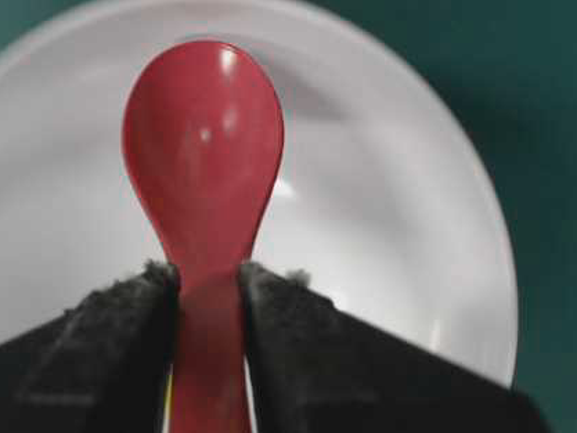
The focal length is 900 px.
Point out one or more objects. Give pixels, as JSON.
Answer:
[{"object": "spoon", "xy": [204, 159]}]

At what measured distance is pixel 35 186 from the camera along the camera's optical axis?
0.25 m

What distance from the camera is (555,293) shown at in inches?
10.43

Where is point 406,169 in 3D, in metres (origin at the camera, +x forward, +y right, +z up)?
(0.228, 0.029, 0.012)

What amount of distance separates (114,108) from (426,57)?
0.315 feet

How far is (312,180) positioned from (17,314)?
9.1cm

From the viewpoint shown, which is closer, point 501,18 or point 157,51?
point 157,51

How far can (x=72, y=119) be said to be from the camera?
0.799 feet

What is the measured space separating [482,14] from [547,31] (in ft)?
0.06

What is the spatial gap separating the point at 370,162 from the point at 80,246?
8.7 centimetres

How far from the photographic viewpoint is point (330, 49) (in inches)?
8.63

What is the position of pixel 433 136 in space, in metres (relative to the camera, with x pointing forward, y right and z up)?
(0.214, 0.034, 0.019)

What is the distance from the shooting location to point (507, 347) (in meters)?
0.20

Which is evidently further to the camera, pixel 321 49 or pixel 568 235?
pixel 568 235

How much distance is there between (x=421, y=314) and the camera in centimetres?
23.4

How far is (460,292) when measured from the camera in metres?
0.22

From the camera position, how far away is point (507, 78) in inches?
10.76
